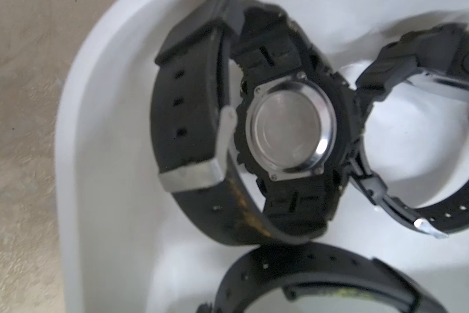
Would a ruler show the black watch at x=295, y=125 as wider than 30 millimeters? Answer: yes
